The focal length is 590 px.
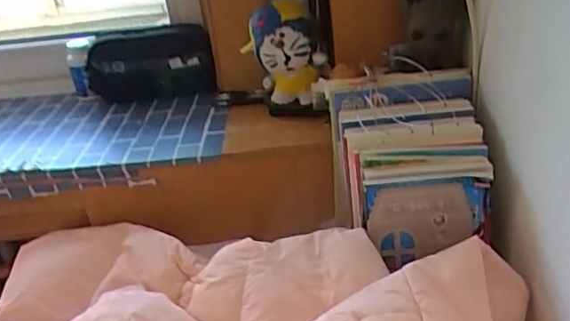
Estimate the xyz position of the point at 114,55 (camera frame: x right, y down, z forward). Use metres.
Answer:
(-0.275, -0.168, 0.975)

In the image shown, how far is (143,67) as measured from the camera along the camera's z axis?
97.5cm

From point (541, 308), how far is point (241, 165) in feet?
1.400

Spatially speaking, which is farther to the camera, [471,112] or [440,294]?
[471,112]

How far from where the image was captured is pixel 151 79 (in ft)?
3.204

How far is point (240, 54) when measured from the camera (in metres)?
0.936

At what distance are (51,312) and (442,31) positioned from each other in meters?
0.632

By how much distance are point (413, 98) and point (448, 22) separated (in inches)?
4.55

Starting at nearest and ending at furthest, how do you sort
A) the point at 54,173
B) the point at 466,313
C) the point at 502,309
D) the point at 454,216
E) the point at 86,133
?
the point at 466,313 → the point at 502,309 → the point at 454,216 → the point at 54,173 → the point at 86,133

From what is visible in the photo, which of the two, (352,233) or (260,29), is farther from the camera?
(260,29)

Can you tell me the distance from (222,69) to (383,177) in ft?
1.350

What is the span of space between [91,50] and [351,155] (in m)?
0.494

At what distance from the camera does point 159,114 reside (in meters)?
0.983

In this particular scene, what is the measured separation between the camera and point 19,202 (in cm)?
87.9

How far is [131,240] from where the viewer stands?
80.2cm

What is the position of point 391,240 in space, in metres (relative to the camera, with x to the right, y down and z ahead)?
(0.130, 0.097, 0.707)

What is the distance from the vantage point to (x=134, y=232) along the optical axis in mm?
822

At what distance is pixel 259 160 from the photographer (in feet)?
2.697

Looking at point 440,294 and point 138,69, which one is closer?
point 440,294

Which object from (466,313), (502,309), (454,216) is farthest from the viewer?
(454,216)

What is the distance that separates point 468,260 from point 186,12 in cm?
61.3

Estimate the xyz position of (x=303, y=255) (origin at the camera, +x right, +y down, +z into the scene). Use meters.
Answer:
(0.021, 0.111, 0.682)

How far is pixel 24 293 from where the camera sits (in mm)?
767
